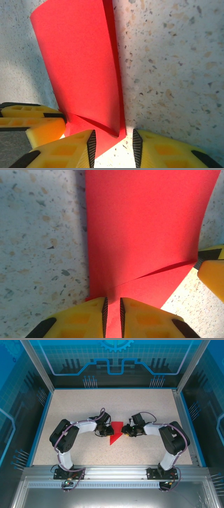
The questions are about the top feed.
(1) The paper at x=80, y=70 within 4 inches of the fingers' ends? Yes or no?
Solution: Yes
